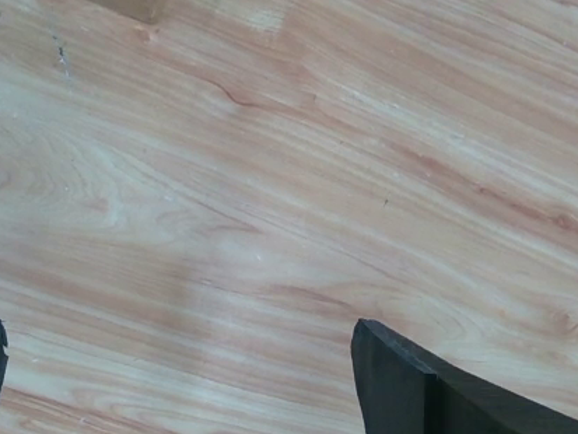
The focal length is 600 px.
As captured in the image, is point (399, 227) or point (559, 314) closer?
point (399, 227)

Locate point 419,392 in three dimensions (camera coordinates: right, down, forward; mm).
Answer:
(22, 31, 107)

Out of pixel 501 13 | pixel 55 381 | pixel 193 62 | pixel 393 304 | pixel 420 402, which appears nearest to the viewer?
pixel 420 402

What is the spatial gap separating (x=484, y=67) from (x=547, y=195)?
0.270ft

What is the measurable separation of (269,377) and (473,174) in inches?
6.41

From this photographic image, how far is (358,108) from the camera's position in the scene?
1.122 ft

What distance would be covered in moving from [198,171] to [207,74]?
2.00 inches

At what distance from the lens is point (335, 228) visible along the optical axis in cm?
33.5

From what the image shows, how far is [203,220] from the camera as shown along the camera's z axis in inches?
12.33

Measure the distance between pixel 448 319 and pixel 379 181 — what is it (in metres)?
0.088

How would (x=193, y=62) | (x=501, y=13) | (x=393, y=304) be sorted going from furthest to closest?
(x=501, y=13)
(x=393, y=304)
(x=193, y=62)

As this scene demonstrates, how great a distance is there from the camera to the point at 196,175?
313 mm

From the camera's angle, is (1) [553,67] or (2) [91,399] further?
(1) [553,67]

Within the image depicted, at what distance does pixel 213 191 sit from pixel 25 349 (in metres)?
0.125

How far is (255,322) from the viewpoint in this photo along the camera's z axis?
319mm

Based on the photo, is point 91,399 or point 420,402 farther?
point 91,399

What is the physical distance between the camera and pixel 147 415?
30.0 centimetres

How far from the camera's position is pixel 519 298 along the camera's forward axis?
14.45 inches

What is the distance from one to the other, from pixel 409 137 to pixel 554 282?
0.123m

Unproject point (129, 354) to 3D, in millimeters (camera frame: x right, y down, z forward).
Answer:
(-82, 71, 298)

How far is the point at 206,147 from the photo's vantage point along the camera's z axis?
1.035 ft

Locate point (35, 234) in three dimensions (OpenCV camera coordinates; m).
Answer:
(-0.127, 0.008, 0.287)

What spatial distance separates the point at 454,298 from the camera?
0.354m
